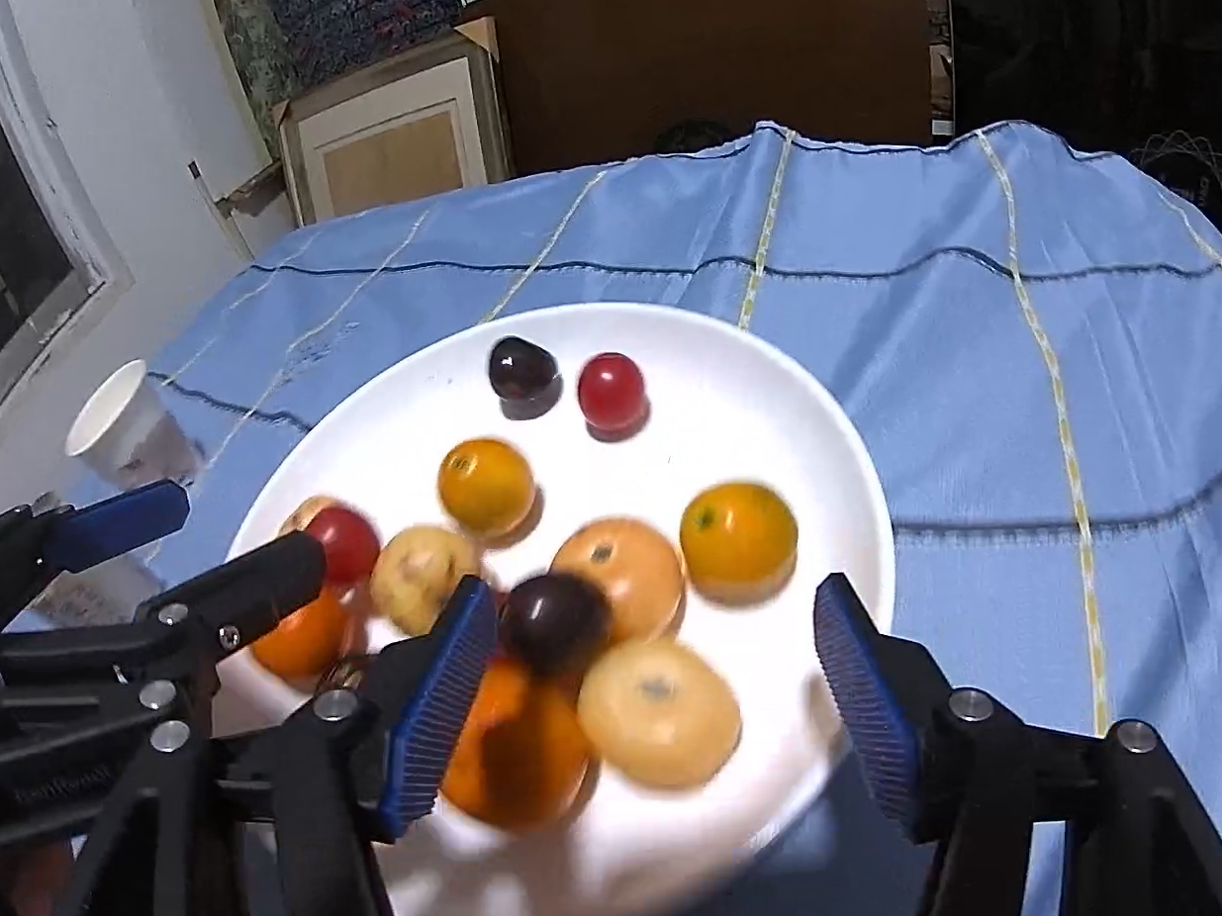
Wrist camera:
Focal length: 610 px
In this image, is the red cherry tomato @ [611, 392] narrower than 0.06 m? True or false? True
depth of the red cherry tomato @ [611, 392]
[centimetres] It's about 24.4 cm away.
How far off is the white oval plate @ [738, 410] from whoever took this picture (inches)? 9.3 in from the camera.
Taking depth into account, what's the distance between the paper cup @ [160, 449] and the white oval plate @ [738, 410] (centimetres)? The distance is about 32.4 cm.
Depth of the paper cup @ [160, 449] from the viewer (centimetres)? Estimated at 26.9 cm.
